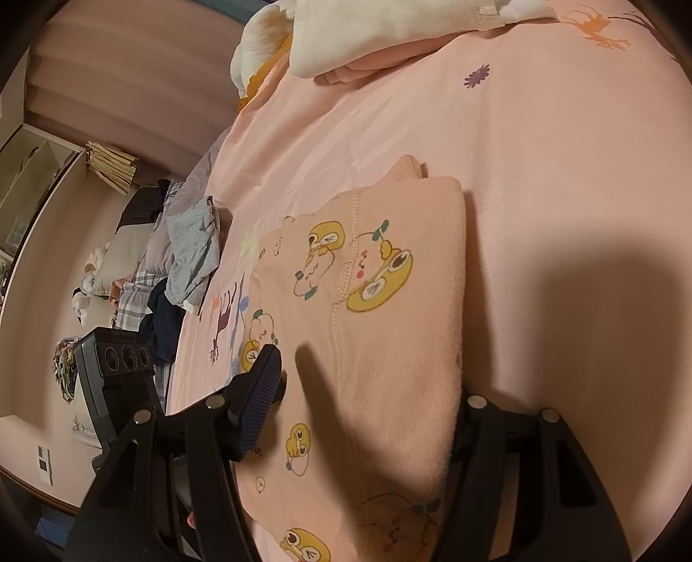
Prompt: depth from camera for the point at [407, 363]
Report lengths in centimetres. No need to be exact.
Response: 8

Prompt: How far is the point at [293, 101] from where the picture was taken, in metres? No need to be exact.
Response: 0.32

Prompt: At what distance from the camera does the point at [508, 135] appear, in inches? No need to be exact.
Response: 4

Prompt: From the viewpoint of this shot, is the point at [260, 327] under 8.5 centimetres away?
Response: nope

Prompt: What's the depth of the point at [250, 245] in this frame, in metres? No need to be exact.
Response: 0.36

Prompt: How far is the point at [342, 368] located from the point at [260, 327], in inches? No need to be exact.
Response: 4

